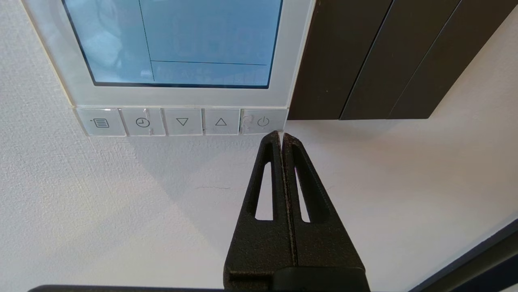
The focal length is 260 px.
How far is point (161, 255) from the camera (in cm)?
23.2
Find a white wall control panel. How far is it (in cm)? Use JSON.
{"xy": [177, 99], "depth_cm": 10.4}
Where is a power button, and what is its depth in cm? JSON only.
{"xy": [262, 121], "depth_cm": 11.5}
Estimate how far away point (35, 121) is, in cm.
12.0
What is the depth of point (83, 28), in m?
0.080
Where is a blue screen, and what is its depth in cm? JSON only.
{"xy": [182, 41], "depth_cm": 8.7}
